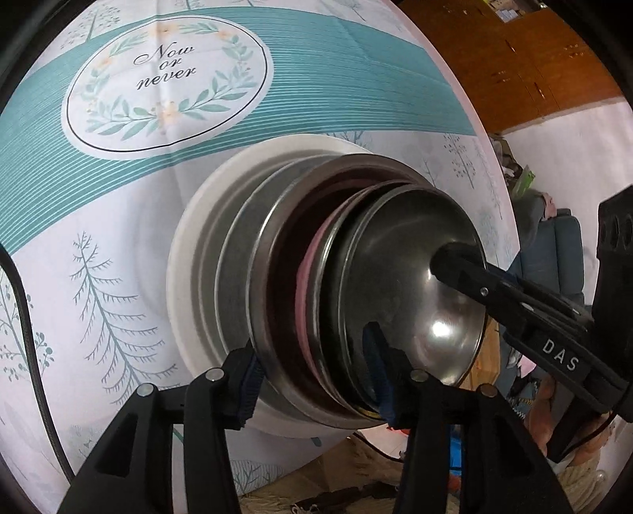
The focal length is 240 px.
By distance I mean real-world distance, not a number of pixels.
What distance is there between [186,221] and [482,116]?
1.903 metres

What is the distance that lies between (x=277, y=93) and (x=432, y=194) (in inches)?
6.15

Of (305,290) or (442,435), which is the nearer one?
(442,435)

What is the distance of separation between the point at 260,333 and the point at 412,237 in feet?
0.296

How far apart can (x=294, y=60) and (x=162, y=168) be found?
0.558 feet

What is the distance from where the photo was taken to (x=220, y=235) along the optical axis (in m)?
0.130

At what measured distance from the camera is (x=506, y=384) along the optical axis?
1.200 m

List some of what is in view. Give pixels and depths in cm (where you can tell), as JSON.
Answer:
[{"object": "white plate", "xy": [190, 277], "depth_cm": 11.9}, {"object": "tablecloth", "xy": [99, 277]}]

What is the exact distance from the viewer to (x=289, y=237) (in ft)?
0.327

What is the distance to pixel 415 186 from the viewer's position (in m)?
0.102

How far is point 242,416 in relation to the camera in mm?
65

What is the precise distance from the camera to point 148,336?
12.0 cm

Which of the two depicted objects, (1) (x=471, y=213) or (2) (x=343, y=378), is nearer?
(2) (x=343, y=378)

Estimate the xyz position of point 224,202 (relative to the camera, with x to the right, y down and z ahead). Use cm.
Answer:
(-5.2, -3.8, 13.1)

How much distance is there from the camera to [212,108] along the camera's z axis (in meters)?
0.143

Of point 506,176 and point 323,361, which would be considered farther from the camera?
point 506,176

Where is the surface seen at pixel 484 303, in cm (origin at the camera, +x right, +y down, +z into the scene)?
(9.1, 1.9, 10.7)

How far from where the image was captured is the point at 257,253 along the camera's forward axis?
0.095 metres
